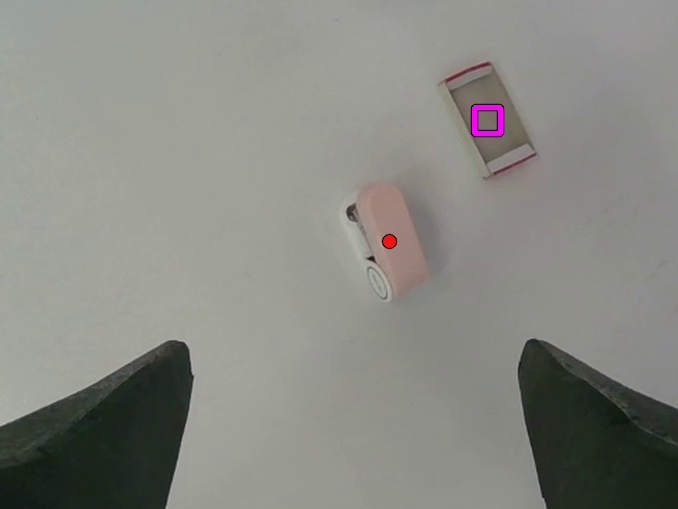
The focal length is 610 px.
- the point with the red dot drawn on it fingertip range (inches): 7.1
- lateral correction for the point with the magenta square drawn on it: right
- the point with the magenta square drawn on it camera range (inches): 15.3
